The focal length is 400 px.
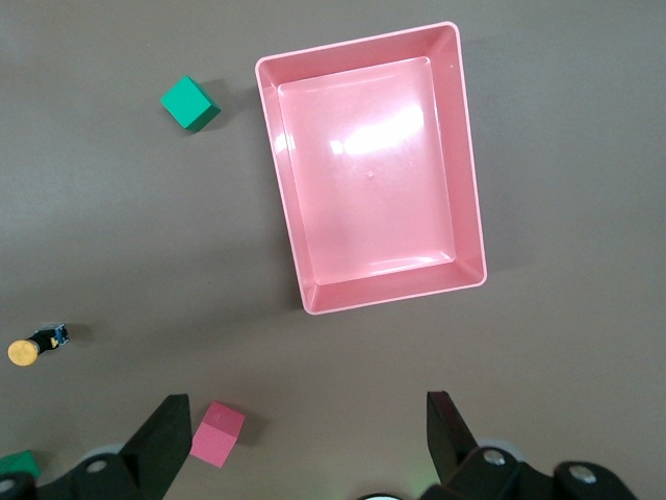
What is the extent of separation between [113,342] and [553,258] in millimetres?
704

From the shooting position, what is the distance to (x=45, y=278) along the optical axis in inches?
24.44

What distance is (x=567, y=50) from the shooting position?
1.825ft

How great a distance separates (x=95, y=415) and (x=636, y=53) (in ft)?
3.27

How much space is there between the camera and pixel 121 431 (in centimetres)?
67.5

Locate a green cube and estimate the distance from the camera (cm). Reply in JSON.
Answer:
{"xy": [188, 103], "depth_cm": 52.6}

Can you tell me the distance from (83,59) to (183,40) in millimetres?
144

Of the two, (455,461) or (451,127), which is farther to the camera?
(451,127)

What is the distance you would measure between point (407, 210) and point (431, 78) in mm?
188

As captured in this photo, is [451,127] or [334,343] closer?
[451,127]

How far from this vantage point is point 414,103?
56.9 cm

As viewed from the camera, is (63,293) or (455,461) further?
(63,293)

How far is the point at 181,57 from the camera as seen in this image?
22.00 inches

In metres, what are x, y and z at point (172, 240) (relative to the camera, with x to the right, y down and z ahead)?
(-0.248, -0.018, 0.610)

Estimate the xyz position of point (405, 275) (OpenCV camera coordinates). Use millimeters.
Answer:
(103, 35, 599)

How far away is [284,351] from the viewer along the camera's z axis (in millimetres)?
647

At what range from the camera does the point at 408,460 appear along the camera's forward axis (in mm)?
688

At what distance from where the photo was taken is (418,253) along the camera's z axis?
2.014 ft

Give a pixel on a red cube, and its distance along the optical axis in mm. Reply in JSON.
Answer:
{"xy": [215, 433], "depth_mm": 608}
